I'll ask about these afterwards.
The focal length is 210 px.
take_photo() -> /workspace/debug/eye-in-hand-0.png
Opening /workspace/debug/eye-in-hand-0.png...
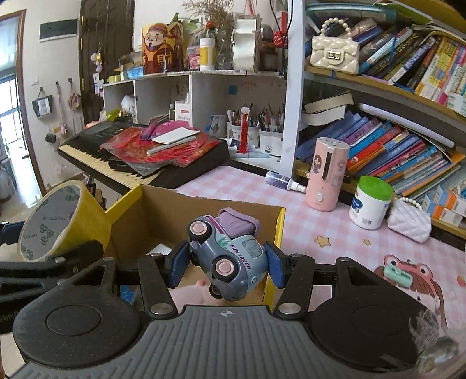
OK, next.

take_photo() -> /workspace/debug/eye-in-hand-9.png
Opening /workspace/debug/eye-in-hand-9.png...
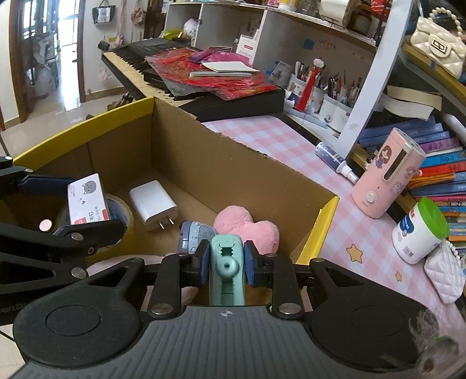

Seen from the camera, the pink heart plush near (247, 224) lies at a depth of 8.7 inches.
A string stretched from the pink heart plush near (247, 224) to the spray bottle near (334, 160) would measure 12.1 inches.
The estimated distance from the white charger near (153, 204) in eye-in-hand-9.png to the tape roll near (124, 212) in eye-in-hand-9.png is 1.5 inches.
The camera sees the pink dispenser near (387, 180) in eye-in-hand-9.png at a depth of 11.7 inches.
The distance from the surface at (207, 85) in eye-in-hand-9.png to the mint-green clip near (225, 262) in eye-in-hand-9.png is 17.7 inches.
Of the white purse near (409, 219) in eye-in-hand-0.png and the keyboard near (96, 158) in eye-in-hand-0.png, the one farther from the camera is the keyboard.
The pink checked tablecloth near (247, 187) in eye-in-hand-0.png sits 23.3 inches from the camera.
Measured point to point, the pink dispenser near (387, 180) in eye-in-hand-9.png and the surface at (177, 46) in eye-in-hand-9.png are 37.1 inches apart.
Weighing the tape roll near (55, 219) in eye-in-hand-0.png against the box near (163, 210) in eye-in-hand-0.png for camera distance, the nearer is the tape roll.
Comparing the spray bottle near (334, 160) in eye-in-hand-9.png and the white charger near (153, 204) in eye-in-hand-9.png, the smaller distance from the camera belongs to the white charger.
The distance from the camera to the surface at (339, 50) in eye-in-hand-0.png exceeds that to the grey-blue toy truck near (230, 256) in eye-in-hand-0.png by 10.5 inches.
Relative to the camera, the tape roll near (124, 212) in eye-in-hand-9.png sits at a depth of 8.3 inches.
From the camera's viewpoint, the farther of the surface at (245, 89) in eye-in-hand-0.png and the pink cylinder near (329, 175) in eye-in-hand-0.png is the surface at (245, 89) in eye-in-hand-0.png.
